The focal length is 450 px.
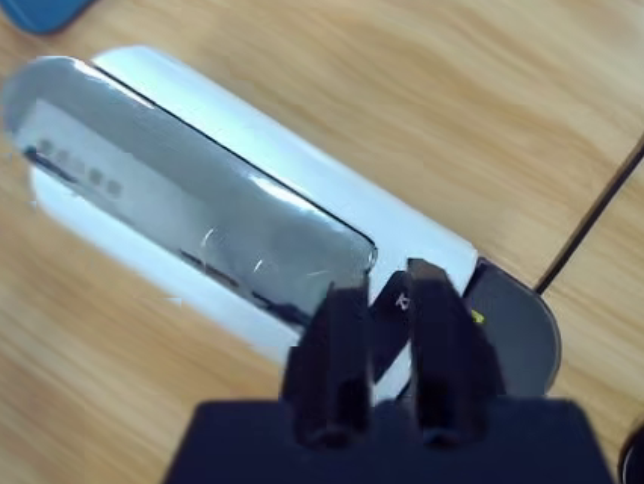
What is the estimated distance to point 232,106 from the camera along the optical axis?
22.3cm

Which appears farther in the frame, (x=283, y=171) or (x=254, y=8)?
(x=254, y=8)

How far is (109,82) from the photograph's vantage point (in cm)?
21.4

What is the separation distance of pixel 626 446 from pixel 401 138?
0.348 metres

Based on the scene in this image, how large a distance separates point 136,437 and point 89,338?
10.3 centimetres

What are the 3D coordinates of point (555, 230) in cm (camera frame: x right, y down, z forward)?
(20.9, -1.2, 38.3)

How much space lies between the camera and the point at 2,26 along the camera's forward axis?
1.586 feet

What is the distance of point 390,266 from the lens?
18.7cm

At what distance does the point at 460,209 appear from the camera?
0.400 metres

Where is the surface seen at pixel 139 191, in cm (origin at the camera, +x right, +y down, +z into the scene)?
(-7.5, -2.0, 20.5)

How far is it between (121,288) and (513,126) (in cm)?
38.8

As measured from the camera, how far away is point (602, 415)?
36.1cm

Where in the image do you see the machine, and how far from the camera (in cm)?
(195, 200), 20.1 cm

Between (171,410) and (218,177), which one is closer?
(218,177)

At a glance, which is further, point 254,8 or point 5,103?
point 254,8

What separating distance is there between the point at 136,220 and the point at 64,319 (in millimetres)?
302

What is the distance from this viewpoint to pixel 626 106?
382 mm

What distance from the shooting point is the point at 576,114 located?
1.278ft
